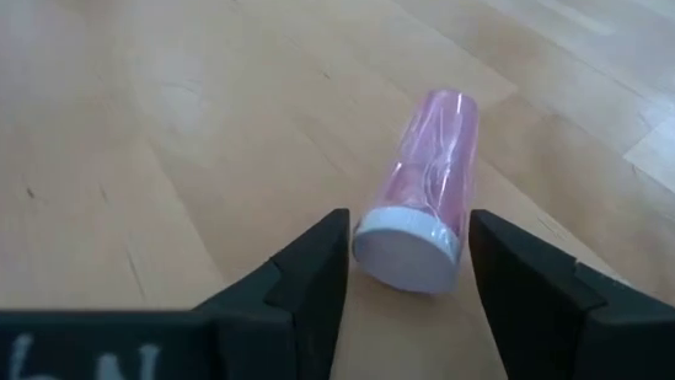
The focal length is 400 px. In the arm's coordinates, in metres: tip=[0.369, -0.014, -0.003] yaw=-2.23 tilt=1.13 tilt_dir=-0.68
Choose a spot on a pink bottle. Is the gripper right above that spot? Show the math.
Pink bottle: pixel (411, 231)
Going straight down, the gripper lands at: (419, 225)
Offset right in the image ≈ -0.004 m
Offset up in the image ≈ -0.009 m
Image right, in the arm's axes = (cos(yaw), sin(yaw)) = (cos(-2.23), sin(-2.23)) = (-0.612, -0.790)
Image up, in the arm's axes = (-sin(yaw), cos(yaw)) = (0.790, -0.612)
Move = offset right × image right + offset up × image up = -0.004 × (-0.612, -0.790) + (-0.009) × (0.790, -0.612) = (-0.005, 0.009) m
New position = tip + move = (0.369, -0.014) + (-0.005, 0.009) = (0.364, -0.005) m
Length of the move = √((-0.005)² + 0.009²) = 0.010 m
Lined up (within 0.02 m)? 0.010 < 0.02, so yes
